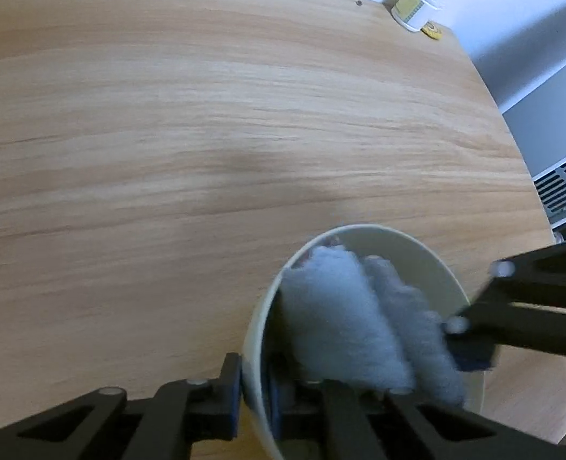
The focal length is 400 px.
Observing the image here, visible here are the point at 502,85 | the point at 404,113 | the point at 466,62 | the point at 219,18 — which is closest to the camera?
the point at 219,18

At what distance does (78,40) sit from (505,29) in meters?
0.564

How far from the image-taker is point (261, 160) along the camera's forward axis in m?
0.241

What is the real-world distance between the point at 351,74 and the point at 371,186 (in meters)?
0.109

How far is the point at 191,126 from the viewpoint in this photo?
0.749 ft

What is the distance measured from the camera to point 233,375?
0.361ft

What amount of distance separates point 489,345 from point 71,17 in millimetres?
304

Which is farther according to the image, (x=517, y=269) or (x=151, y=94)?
(x=151, y=94)

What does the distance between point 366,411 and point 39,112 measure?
0.217 meters

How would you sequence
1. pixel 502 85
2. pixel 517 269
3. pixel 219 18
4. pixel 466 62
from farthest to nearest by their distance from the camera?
pixel 502 85
pixel 466 62
pixel 219 18
pixel 517 269

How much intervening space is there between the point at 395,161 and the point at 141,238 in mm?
198

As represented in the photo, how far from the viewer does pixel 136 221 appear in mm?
192

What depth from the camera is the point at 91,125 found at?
200 mm

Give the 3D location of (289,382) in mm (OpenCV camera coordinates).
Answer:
(2, 42, 106)

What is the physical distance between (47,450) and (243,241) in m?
0.165

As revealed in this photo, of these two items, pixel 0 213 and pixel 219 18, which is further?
pixel 219 18

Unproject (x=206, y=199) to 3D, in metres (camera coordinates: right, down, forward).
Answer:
(-0.042, -0.017, 0.215)

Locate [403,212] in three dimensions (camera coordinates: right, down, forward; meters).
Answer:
(0.087, -0.013, 0.279)

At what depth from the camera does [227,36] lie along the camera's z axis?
0.273 metres

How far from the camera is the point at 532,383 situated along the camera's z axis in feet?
0.893

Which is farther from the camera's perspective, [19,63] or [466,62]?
[466,62]

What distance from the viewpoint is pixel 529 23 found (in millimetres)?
466

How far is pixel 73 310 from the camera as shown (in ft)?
0.532
